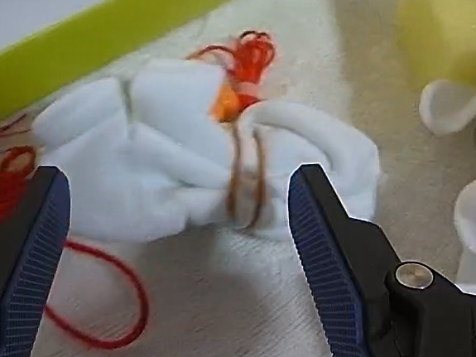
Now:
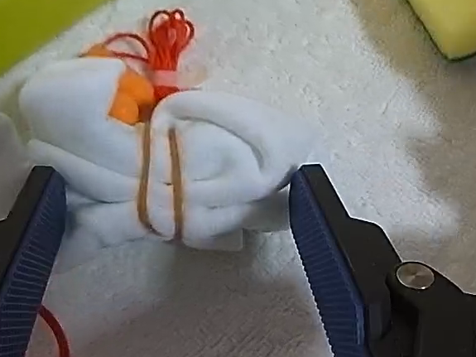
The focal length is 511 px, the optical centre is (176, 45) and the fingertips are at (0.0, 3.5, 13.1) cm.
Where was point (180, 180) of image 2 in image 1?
[264, 176]
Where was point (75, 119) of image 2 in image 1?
[180, 112]
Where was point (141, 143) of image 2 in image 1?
[234, 140]
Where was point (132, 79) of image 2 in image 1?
[225, 86]
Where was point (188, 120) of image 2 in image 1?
[270, 126]
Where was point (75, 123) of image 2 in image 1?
[180, 115]
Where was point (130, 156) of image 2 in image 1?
[226, 150]
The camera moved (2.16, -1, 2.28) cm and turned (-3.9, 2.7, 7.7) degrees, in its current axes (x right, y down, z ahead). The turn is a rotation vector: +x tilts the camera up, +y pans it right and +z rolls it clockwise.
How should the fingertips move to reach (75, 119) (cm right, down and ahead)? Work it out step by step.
In image 1: (180, 112)
Lens distortion: small
Without the rotation = (180, 112) rotated by (3.9, -2.7, -7.7) degrees = (163, 77)
Shift in x = 163 − 75 = 88 px
Pixels from centre = 163 − 176 = -13 px
Depth = (focal length × move right − pixels from centre × move ahead) / shift = (511 × 2.16 − (-13) × 2.28) / 88 = (1103.76 − (-29.64)) / 88 = 1133.4 / 88 = 12.9 cm
Right of the camera = (x − centre x) × depth / focal length = (75 − 176) × 12.9 / 511 = -2.5 cm
Down from the camera = (y − centre y) × depth / focal length = (119 − 45) × 12.9 / 511 = 1.9 cm
From the fingertips = (right, down, depth) − fingertips = (-2.5, 1.9, 12.9) − (0.0, 3.5, 13.1) = (-2.5, -1.6, -0.2) cm
Between the fingers? maybe
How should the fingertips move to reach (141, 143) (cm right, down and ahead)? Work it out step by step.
In image 1: (234, 140)
Lens distortion: small
Without the rotation = (234, 140) rotated by (3.9, -2.7, -7.7) degrees = (219, 97)
Shift in x = 219 − 141 = 78 px
Pixels from centre = 219 − 176 = 43 px
Depth = (focal length × move right − pixels from centre × move ahead) / shift = (511 × 2.16 − 43 × 2.28) / 78 = (1103.76 − 98.04) / 78 = 1005.72 / 78 = 12.9 cm
Right of the camera = (x − centre x) × depth / focal length = (141 − 176) × 12.9 / 511 = -0.9 cm
Down from the camera = (y − centre y) × depth / focal length = (143 − 45) × 12.9 / 511 = 2.5 cm
From the fingertips = (right, down, depth) − fingertips = (-0.9, 2.5, 12.9) − (0.0, 3.5, 13.1) = (-0.9, -1.0, -0.2) cm
Between the fingers? maybe
